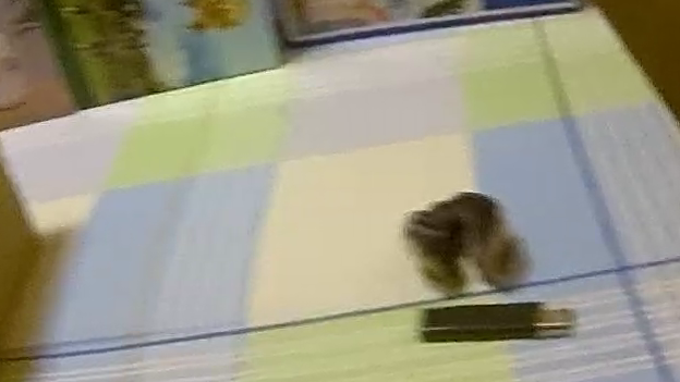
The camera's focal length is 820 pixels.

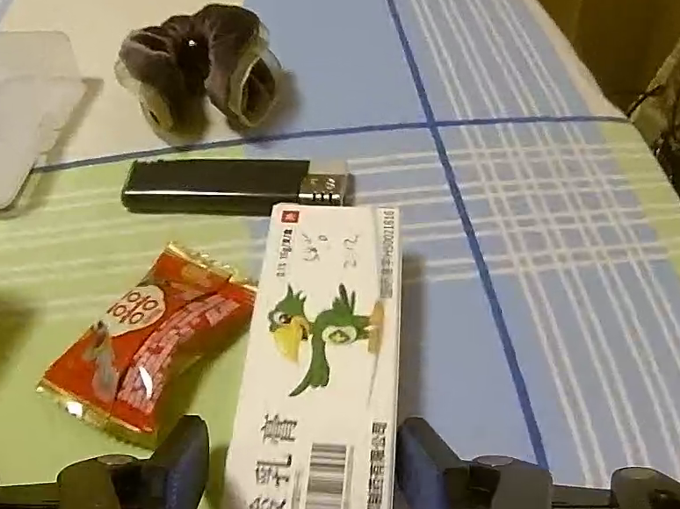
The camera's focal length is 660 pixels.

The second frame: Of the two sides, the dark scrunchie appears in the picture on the left.
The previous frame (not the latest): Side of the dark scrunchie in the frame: right.
